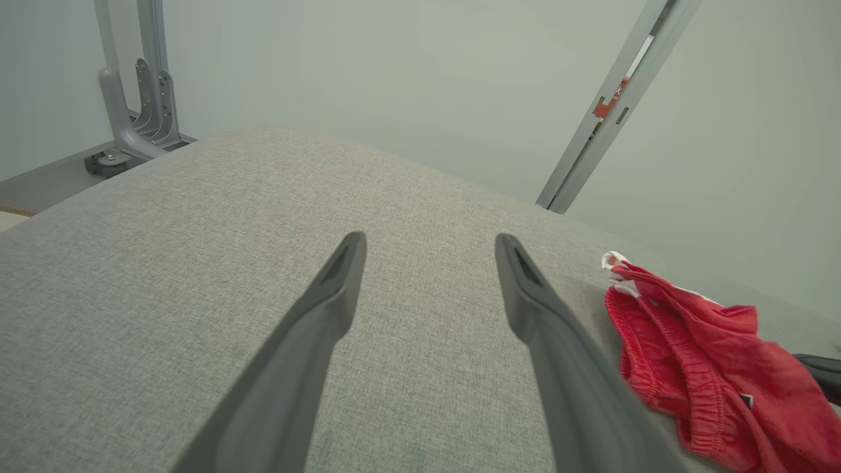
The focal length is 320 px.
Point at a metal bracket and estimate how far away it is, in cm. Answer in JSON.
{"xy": [147, 123], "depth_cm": 83.9}
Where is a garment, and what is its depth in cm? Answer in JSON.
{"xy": [717, 376], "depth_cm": 18.9}
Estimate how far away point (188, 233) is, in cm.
23.9
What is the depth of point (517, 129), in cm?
67.9
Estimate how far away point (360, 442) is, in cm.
16.2
